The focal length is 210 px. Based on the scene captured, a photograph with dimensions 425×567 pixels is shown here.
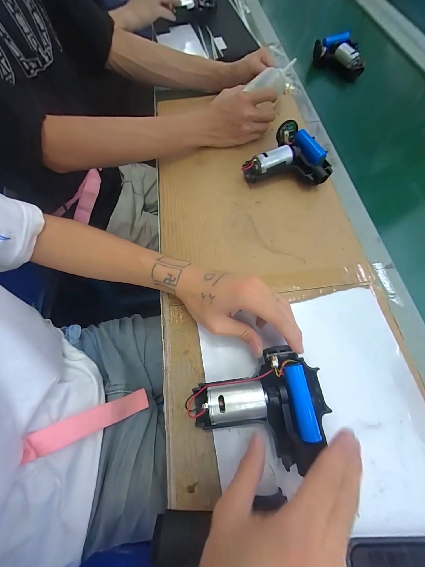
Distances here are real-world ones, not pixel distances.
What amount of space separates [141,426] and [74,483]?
102 millimetres

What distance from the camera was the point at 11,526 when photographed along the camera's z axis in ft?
0.832

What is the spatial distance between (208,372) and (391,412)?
207 mm

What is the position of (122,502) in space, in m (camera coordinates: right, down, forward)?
(-0.129, 0.312, 0.303)

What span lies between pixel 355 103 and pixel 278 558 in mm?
815

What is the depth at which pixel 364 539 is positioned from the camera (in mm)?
194

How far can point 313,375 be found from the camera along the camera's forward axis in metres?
0.243

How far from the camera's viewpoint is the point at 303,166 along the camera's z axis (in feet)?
1.162

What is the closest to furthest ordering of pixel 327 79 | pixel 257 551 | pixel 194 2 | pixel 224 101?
pixel 257 551 → pixel 224 101 → pixel 327 79 → pixel 194 2

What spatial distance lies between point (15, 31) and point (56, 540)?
703mm

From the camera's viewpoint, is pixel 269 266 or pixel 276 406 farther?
pixel 269 266

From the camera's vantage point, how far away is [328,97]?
56.5 centimetres

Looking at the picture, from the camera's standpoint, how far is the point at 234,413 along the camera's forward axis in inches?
8.51

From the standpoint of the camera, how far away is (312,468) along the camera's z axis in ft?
0.524

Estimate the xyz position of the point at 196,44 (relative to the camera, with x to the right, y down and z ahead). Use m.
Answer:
(-0.044, -0.677, 0.601)

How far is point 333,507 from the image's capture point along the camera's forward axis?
14.6 centimetres

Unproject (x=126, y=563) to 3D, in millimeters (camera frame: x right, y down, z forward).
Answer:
(-137, 448, 340)

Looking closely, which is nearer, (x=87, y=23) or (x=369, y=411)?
(x=369, y=411)

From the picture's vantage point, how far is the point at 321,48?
499 millimetres

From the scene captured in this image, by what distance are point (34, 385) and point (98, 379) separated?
91 millimetres

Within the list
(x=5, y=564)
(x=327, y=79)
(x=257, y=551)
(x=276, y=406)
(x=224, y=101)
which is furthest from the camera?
(x=327, y=79)

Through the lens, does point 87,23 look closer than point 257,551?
No

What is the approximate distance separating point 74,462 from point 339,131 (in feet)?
3.072
